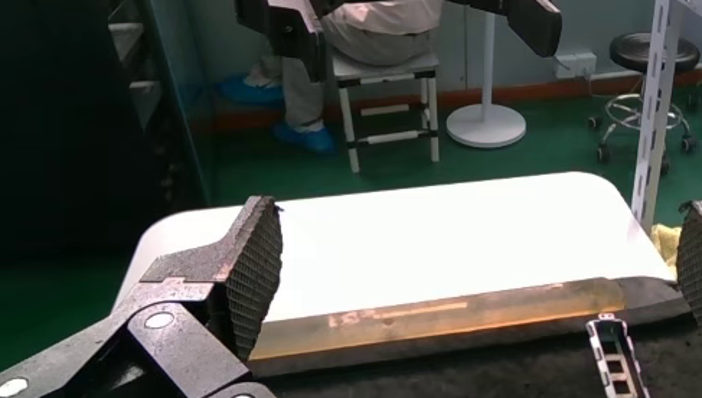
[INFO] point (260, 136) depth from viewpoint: 272 centimetres
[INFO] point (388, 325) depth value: 58 centimetres
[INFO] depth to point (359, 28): 206 centimetres
